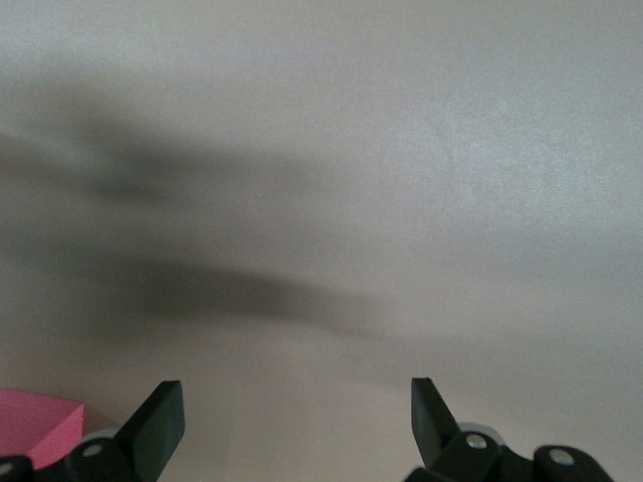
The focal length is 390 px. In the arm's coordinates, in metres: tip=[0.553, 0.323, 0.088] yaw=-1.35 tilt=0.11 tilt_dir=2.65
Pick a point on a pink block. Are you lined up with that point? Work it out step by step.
Pink block: at (41, 426)
Where the gripper would land: (315, 306)
Error right in the picture ~ -0.177 m
Error up in the picture ~ -0.072 m
Picture right, in the arm's axes = (cos(yaw), sin(yaw)) = (cos(-1.35), sin(-1.35)) = (0.219, -0.976)
Picture up, in the arm's axes = (-sin(yaw), cos(yaw)) = (0.976, 0.219)
Move = error right * picture right + error up * picture up = -0.177 * (0.219, -0.976) + (-0.072) * (0.976, 0.219) = (-0.109, 0.157) m
New position = tip + move = (0.553, 0.323) + (-0.109, 0.157) = (0.444, 0.480) m
Distance to move = sqrt((-0.109)**2 + 0.157**2) = 0.191 m
Lined up (within 0.02 m)? 0.191 >= 0.02, so no
